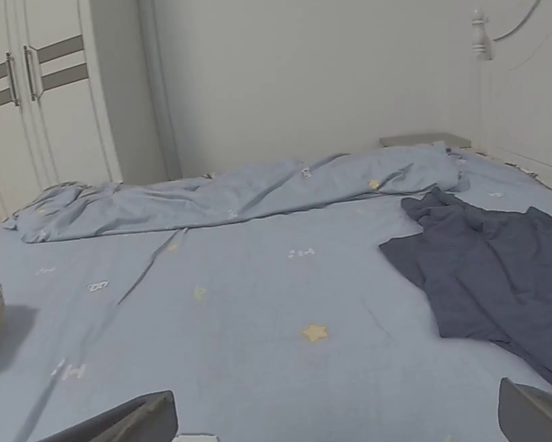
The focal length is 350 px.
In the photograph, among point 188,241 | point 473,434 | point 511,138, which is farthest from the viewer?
point 511,138

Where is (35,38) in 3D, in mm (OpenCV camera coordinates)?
(-1076, -781, 1277)

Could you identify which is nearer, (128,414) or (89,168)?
(128,414)

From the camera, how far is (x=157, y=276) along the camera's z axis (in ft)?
2.123

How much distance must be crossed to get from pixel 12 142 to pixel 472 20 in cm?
210.4

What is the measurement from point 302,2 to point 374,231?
147.9 centimetres

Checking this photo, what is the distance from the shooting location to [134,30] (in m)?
1.609

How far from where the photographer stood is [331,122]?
72.54 inches

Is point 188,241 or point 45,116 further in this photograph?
point 45,116

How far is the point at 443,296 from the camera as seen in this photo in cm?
43.3

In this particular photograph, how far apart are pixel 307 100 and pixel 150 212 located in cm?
117.3

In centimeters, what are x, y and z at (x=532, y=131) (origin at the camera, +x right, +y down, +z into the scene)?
(79.1, -28.5, 88.1)

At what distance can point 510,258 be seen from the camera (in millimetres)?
486

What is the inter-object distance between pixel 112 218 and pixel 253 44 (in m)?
1.237

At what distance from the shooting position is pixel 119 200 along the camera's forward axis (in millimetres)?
1061

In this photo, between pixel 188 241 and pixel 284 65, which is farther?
pixel 284 65

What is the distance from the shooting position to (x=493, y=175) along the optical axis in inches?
36.33

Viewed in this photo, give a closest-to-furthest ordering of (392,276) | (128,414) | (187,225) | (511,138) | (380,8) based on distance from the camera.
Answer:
(128,414) < (392,276) < (187,225) < (511,138) < (380,8)

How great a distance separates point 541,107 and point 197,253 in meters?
1.033

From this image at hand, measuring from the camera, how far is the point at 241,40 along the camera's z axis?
1.713m

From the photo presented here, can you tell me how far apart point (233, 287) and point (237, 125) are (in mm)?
1457

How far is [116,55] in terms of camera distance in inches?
57.28

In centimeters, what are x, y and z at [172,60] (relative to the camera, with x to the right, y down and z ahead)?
(-57.5, -85.5, 176.8)
